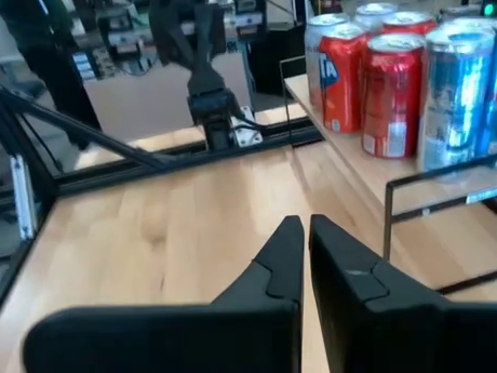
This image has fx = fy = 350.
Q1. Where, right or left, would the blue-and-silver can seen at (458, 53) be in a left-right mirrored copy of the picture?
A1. Left

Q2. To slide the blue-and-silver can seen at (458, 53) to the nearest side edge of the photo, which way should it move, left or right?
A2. Right

